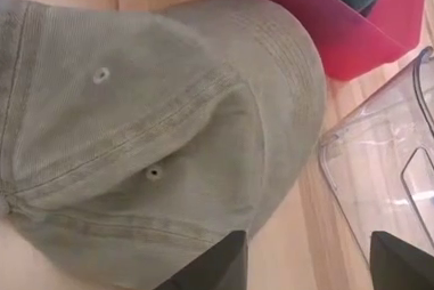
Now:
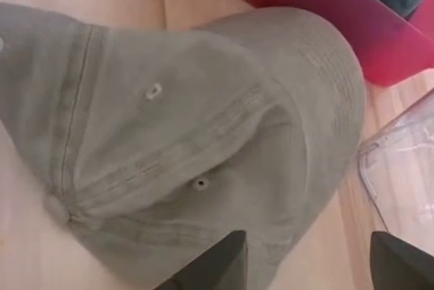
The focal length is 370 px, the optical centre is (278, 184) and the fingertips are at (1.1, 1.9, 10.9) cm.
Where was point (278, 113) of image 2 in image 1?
[234, 101]
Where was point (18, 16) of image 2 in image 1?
out of view
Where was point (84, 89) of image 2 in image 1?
[22, 71]
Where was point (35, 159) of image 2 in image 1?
out of view
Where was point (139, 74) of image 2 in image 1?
[83, 57]
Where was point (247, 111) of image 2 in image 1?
[202, 98]
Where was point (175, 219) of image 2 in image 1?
[127, 210]
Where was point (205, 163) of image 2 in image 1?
[158, 152]
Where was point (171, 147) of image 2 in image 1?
[121, 135]
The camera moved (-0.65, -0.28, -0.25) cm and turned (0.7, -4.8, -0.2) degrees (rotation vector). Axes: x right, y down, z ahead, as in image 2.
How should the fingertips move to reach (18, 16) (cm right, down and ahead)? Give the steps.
In image 1: out of view, so can't triangulate
Depth by eye: about 13.8 cm
Right of the camera = (x - centre x) * depth / focal length = (18 - 278) * 13.8 / 370 = -9.7 cm
Down from the camera = (y - centre y) * depth / focal length = (16 - 184) * 13.8 / 370 = -6.3 cm
Offset = (right, down, depth) - fingertips = (-9.7, -6.3, 13.8) - (1.1, 1.9, 10.9) = (-10.8, -8.2, 2.9) cm
Would closing now pinch that exact spot? no
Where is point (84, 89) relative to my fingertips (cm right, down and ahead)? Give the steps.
In image 1: (22, 71)
Lens distortion: small, but the parallax is too slight for a reliable depth
Depth by eye: about 14.5 cm
Right of the camera = (x - centre x) * depth / focal length = (84 - 278) * 14.5 / 370 = -7.6 cm
Down from the camera = (y - centre y) * depth / focal length = (89 - 184) * 14.5 / 370 = -3.7 cm
Offset = (right, down, depth) - fingertips = (-7.6, -3.7, 14.5) - (1.1, 1.9, 10.9) = (-8.7, -5.6, 3.6) cm
Would closing now pinch that exact spot? no
